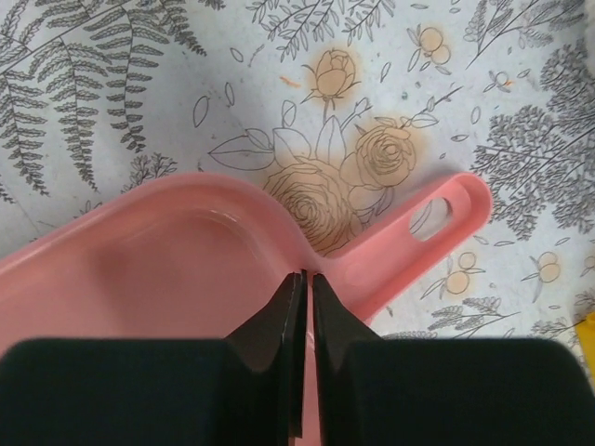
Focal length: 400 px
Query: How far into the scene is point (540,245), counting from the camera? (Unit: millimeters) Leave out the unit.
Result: 182
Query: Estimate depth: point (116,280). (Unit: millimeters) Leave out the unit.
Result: 156
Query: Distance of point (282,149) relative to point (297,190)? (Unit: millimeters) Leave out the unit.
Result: 18
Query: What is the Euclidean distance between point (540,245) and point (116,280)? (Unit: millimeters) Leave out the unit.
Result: 186
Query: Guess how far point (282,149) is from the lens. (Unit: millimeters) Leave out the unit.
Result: 164
